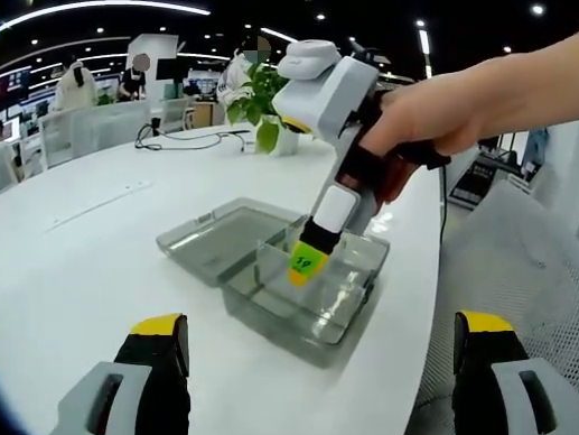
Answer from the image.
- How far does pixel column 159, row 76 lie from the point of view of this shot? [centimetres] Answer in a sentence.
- The camera sees pixel column 159, row 76 at a depth of 270.1 centimetres.
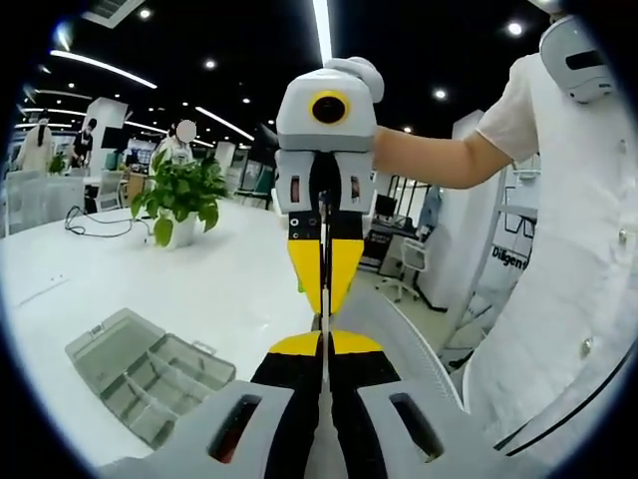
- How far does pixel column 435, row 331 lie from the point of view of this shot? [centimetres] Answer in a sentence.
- The camera sees pixel column 435, row 331 at a depth of 169.3 centimetres.
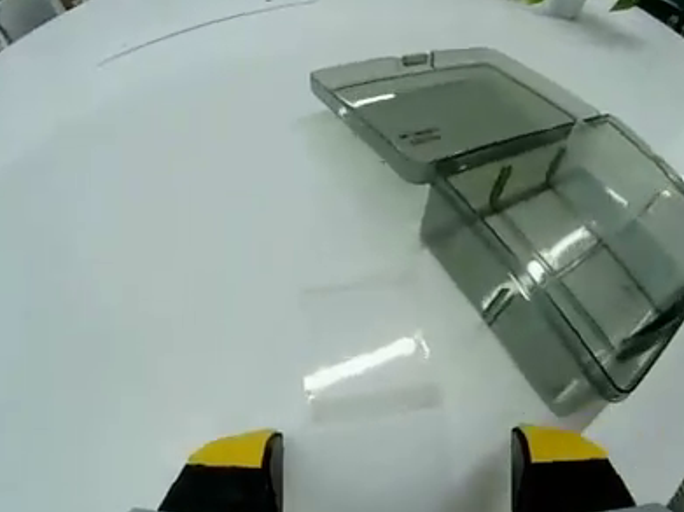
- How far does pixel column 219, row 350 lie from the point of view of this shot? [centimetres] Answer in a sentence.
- The camera sees pixel column 219, row 350 at a depth of 14.4 centimetres.
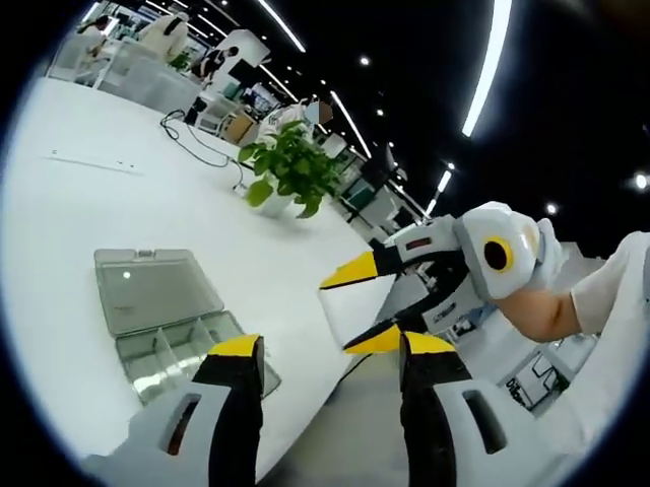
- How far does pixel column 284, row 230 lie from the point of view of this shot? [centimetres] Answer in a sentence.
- The camera sees pixel column 284, row 230 at a depth of 70.4 centimetres.
